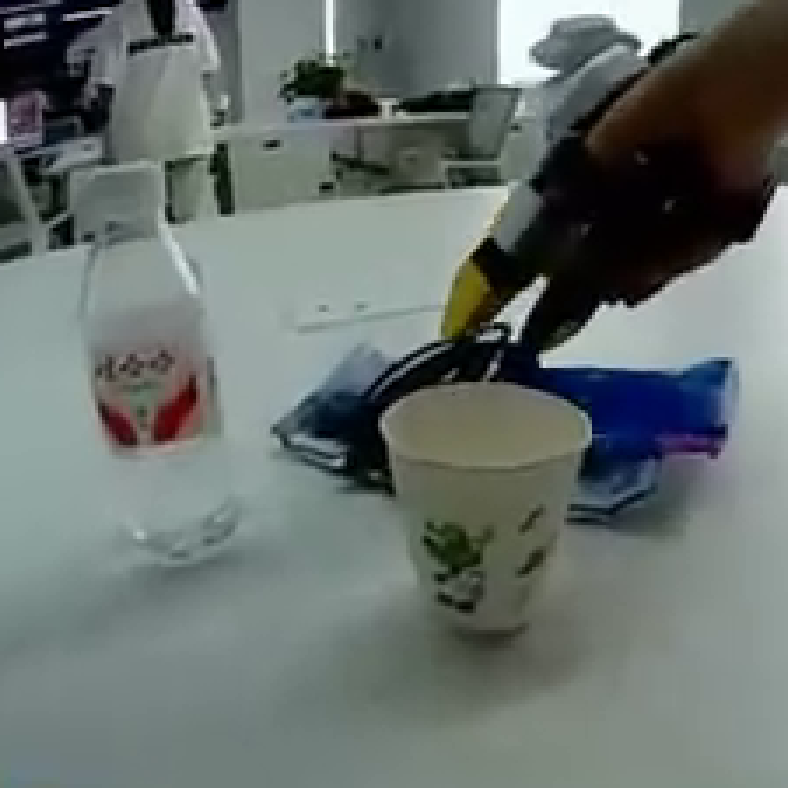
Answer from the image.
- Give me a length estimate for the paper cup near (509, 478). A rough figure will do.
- close to 9 cm
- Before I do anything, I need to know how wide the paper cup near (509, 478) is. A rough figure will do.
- Somewhere near 6 cm.
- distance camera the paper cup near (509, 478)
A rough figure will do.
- Approximately 24 cm.
